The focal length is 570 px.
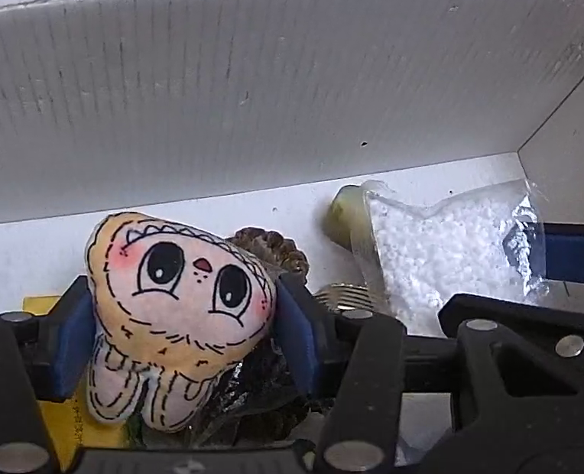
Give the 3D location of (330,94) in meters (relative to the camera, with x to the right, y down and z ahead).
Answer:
(0.013, -0.045, 0.179)

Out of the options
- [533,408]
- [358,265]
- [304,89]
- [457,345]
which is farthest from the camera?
[358,265]

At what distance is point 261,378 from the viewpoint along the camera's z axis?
0.488 ft

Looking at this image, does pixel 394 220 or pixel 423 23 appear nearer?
pixel 423 23

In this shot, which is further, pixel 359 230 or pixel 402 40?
pixel 359 230

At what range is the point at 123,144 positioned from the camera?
0.17 meters

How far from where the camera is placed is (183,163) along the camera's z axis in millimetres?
196

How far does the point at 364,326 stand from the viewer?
0.11 meters

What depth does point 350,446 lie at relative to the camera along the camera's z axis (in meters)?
0.07

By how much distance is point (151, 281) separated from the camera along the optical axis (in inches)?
5.27

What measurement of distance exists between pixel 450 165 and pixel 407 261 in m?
0.09

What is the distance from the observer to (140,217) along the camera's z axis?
0.14 m

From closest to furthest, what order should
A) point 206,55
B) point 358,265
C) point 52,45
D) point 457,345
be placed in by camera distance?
point 457,345 < point 52,45 < point 206,55 < point 358,265

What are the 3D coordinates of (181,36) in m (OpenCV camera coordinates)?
(-0.028, -0.052, 0.139)

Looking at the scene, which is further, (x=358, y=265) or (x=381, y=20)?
(x=358, y=265)

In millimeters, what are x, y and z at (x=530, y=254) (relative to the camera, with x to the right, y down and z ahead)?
(77, 8, 174)

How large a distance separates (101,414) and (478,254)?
0.12 meters

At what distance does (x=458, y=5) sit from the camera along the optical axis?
154mm

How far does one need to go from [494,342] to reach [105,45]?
11.3 centimetres

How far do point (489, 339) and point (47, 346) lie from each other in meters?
0.08

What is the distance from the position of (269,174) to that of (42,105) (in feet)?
0.31

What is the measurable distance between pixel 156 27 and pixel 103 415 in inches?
3.95

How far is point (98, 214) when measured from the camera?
21.3 centimetres
